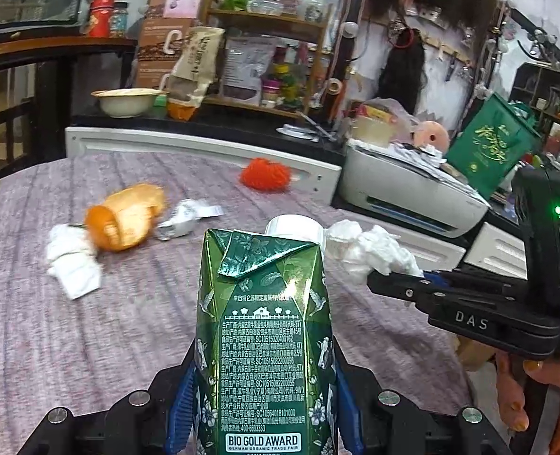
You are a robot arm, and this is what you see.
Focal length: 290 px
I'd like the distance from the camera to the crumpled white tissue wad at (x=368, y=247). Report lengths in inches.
7.8 inches or so.
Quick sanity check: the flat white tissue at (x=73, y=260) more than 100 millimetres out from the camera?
Yes.
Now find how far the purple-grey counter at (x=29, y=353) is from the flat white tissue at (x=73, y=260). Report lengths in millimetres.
roughly 98 millimetres
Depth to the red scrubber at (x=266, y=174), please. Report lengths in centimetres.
The camera is 44.7 centimetres from the red scrubber at (x=266, y=174).
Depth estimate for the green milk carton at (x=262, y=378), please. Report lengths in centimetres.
I'd say 8.0 centimetres.
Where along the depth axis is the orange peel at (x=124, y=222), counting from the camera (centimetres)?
The camera is 26.1 centimetres from the orange peel at (x=124, y=222).
